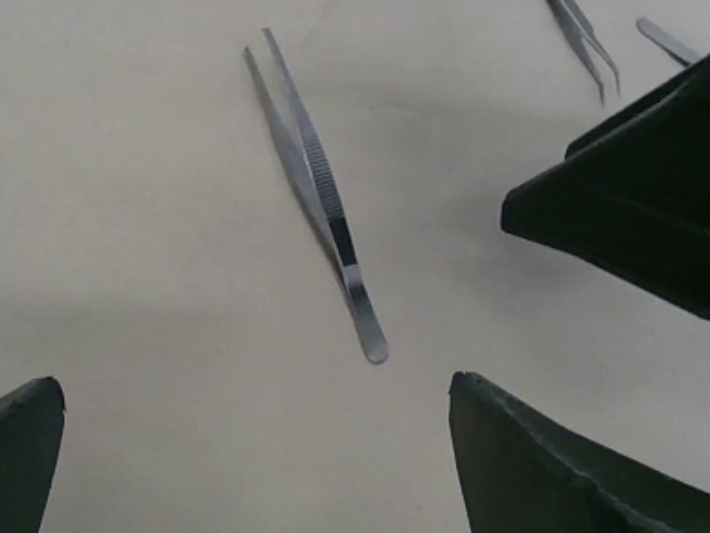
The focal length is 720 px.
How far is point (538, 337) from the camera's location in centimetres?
31.4

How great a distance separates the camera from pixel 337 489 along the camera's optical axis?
10.02 inches

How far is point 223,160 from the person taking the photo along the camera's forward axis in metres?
0.269

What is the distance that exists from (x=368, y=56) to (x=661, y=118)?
5.75 inches

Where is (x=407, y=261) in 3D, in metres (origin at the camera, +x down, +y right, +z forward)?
(-0.002, 0.021, 0.294)

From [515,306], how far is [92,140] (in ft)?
0.605

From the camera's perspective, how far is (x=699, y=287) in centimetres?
21.2

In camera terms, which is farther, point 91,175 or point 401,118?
point 401,118

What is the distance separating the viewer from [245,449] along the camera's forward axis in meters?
0.244

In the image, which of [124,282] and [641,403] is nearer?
[124,282]

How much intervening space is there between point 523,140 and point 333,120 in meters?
0.098

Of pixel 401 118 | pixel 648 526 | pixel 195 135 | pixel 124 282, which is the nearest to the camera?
pixel 648 526

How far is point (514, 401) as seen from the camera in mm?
129

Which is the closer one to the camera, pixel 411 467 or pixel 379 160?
pixel 411 467

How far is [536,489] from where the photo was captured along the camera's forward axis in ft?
0.337

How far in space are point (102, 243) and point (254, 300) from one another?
5.8 centimetres

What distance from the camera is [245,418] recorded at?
0.247m

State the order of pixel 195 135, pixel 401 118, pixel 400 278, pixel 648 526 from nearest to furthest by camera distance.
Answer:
pixel 648 526 → pixel 195 135 → pixel 400 278 → pixel 401 118

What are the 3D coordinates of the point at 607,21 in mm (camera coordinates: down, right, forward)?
(-131, 134, 394)

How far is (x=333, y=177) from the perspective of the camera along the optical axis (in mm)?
286

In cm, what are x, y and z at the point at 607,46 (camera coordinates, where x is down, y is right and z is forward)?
(-11.6, 13.2, 38.8)

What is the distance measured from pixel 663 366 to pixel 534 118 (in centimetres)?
13.0

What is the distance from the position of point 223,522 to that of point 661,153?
0.176m
